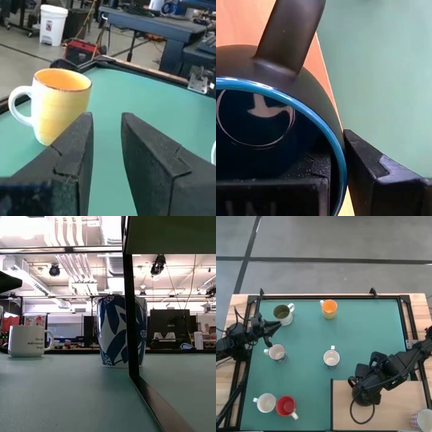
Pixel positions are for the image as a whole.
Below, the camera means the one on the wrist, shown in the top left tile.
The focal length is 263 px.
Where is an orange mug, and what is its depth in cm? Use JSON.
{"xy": [53, 104], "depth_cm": 36.8}
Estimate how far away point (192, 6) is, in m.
1.07
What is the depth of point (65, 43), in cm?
475.7
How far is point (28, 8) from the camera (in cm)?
527.3
